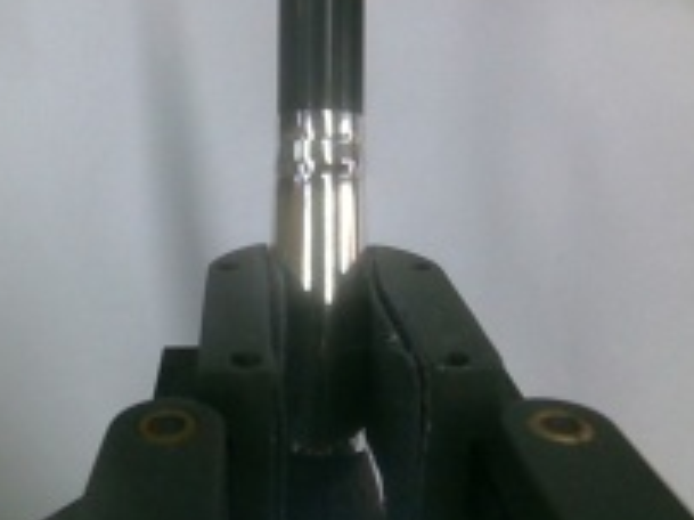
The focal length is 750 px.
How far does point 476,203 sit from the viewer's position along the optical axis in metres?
0.20

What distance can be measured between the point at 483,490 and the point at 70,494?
0.13 metres

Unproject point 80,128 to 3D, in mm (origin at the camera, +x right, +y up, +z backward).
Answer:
(-74, 37, -199)

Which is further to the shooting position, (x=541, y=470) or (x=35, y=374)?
(x=35, y=374)

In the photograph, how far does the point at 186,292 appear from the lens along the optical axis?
0.617ft

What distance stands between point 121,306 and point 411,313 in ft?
0.39

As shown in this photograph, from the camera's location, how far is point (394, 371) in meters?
0.08

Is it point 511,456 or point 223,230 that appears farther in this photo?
point 223,230

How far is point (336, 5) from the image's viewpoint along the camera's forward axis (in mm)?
84

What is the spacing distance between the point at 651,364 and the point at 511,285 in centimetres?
3.9

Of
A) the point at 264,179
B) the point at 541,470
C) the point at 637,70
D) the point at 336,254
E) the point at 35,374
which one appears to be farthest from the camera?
the point at 637,70

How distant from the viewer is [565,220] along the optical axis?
20.7 centimetres

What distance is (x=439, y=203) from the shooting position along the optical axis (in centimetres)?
20.4

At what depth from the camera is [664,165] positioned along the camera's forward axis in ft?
0.70

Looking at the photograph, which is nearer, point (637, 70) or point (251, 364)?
point (251, 364)

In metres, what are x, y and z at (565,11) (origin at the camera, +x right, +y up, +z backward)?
(0.063, 0.073, -0.228)

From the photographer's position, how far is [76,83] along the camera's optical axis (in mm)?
203

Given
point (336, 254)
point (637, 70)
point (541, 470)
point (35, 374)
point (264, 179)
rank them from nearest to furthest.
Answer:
point (541, 470) → point (336, 254) → point (35, 374) → point (264, 179) → point (637, 70)

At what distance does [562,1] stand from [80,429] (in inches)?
7.16

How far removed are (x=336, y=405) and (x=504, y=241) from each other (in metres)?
0.12

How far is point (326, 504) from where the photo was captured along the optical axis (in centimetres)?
8.6

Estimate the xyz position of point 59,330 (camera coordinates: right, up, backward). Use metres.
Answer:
(-0.073, -0.018, -0.181)

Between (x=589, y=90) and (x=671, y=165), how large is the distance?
0.099ft
